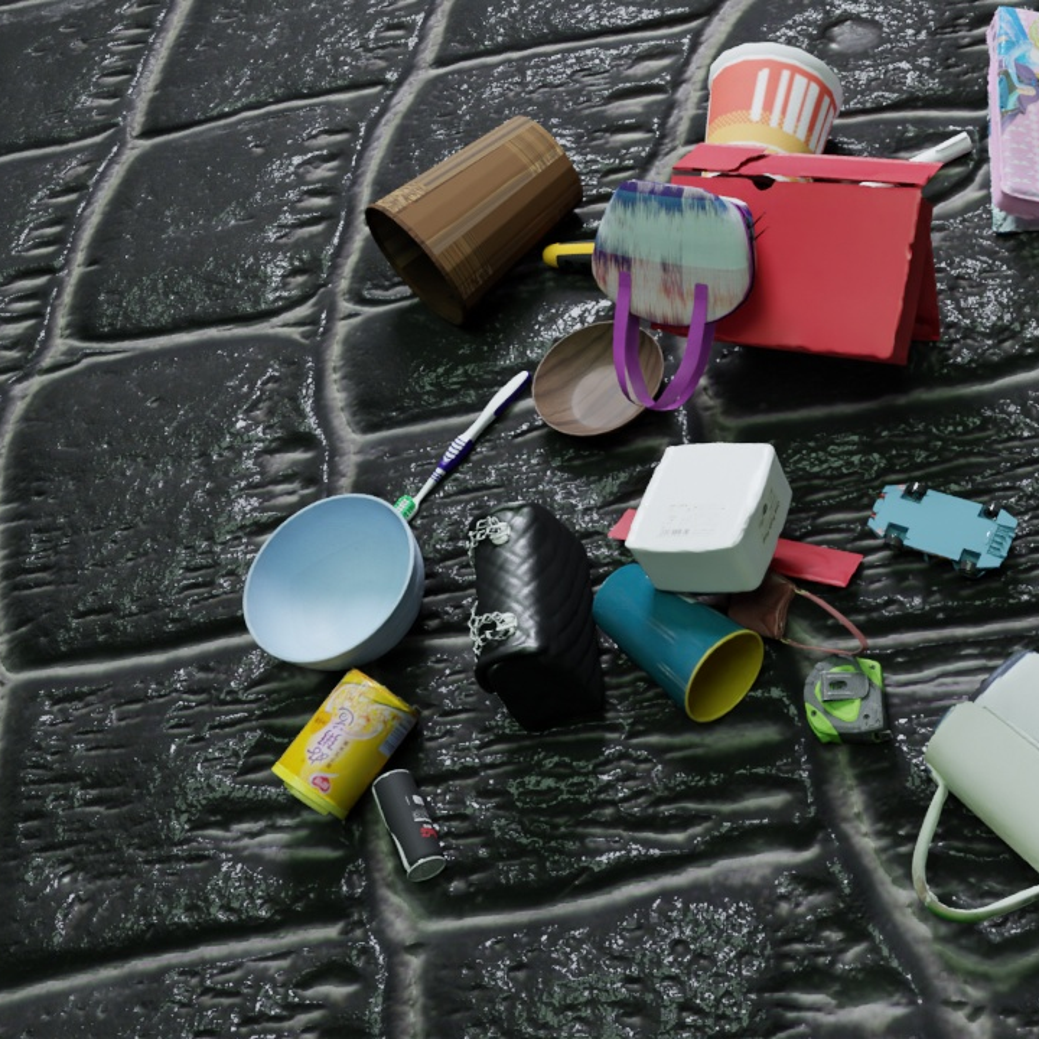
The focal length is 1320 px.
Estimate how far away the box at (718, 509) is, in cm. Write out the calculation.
Endpoints: (631, 523), (785, 522)
Actual size ≈ 11.5 cm
Size in pixels = sqrt((785 - 631)^2 + (523 - 522)^2) = 154 px
Depth = focal length * actual size / size in pixels = 1320 * 11.5 / 154 = 98.6 cm
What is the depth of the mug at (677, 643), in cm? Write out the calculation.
Endpoints: (616, 570), (744, 696)
Actual size ≈ 13.5 cm
Size in pixels = sqrt((744 - 616)^2 + (696 - 570)^2) = 180 px
Depth = focal length * actual size / size in pixels = 1320 * 13.5 / 180 = 99.0 cm
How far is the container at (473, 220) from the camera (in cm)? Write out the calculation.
Endpoints: (397, 275), (570, 159)
Actual size ≈ 19.4 cm
Size in pixels = sqrt((570 - 397)^2 + (275 - 159)^2) = 208 px
Depth = focal length * actual size / size in pixels = 1320 * 19.4 / 208 = 123.1 cm
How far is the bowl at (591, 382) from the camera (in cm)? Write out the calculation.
Endpoints: (533, 379), (661, 379)
Actual size ≈ 11.2 cm
Size in pixels = 661 - 533 = 128 px
Depth = focal length * actual size / size in pixels = 1320 * 11.2 / 128 = 115.5 cm
